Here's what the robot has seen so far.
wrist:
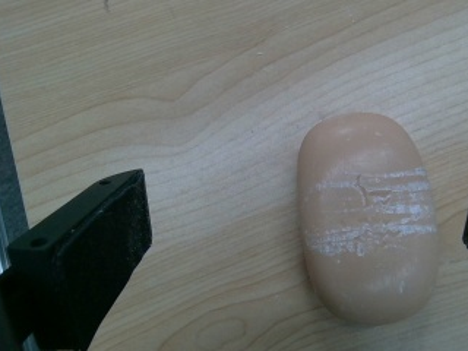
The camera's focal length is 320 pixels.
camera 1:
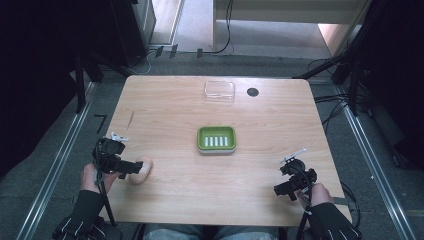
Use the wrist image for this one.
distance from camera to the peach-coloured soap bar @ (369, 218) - 12.9 centimeters
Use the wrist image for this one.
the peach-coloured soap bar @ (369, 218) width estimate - 5.5 centimeters
